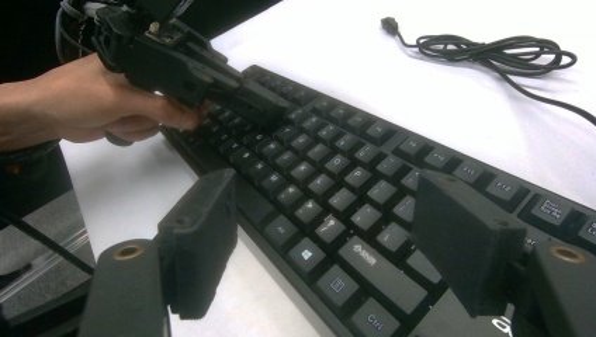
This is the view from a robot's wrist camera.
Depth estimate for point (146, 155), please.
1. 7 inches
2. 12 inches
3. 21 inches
2
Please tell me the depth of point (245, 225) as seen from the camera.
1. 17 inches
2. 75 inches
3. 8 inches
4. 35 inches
3
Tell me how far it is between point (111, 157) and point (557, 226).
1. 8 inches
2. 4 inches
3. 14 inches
3
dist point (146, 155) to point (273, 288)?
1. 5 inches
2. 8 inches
2
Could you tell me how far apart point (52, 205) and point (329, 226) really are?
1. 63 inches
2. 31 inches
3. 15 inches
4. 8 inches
1
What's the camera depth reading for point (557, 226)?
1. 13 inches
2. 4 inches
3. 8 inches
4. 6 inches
4
